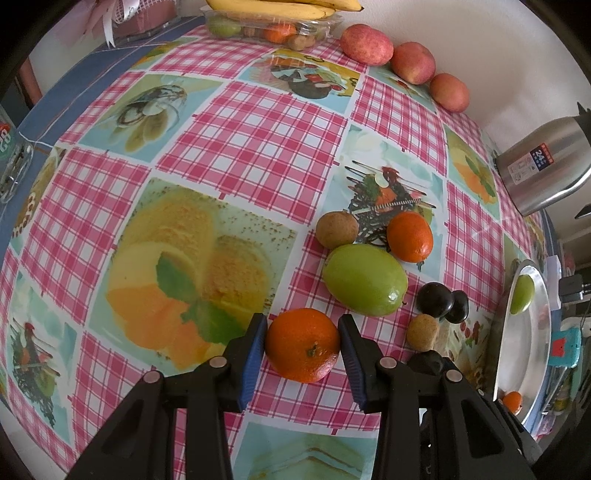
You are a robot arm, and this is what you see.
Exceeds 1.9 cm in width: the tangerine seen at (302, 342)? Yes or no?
yes
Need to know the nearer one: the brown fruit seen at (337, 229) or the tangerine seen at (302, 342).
the tangerine
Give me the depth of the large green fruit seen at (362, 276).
approx. 11.3 cm
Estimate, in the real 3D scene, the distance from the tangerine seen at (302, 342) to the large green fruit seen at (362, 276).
approx. 4.5 cm
